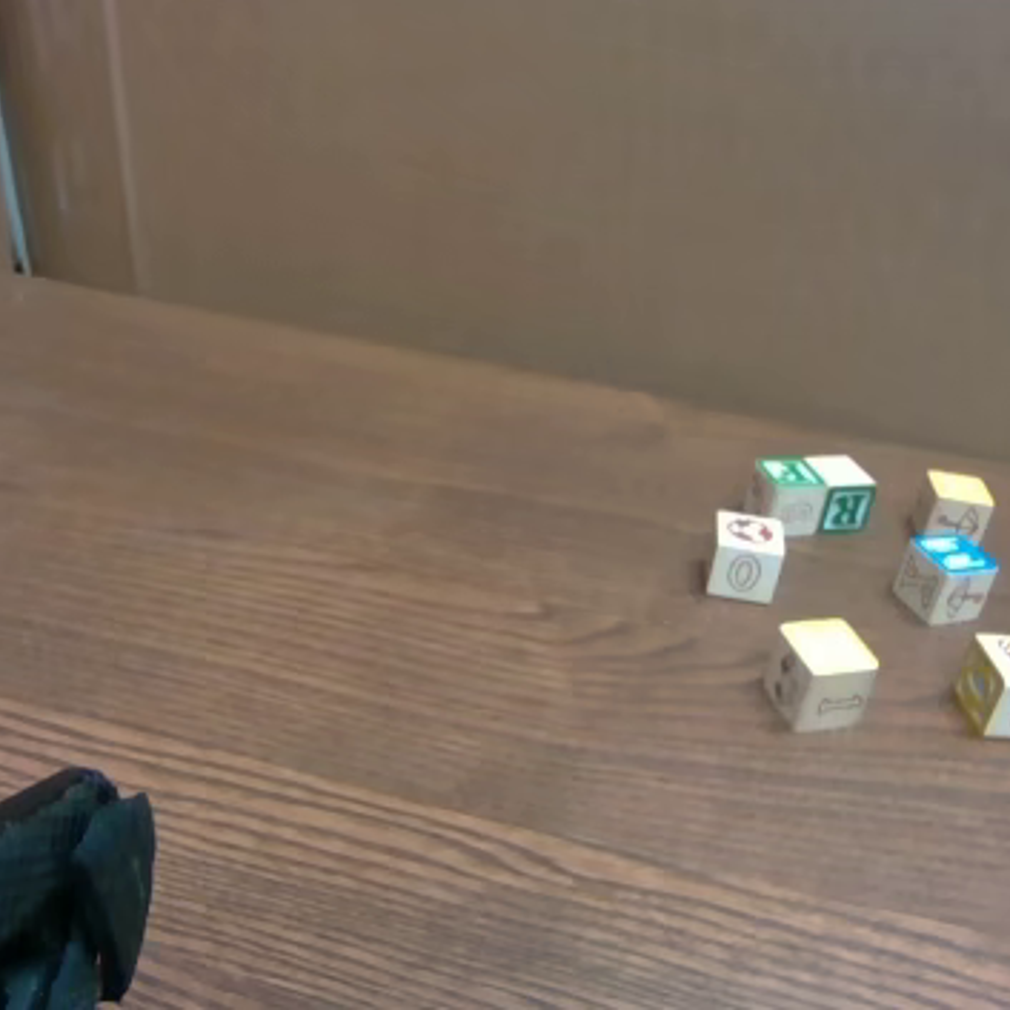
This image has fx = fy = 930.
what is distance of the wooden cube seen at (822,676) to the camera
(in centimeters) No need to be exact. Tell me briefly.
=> The camera is 34cm from the wooden cube seen at (822,676).
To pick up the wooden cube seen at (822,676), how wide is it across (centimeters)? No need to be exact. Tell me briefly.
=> Best guess: 4cm.
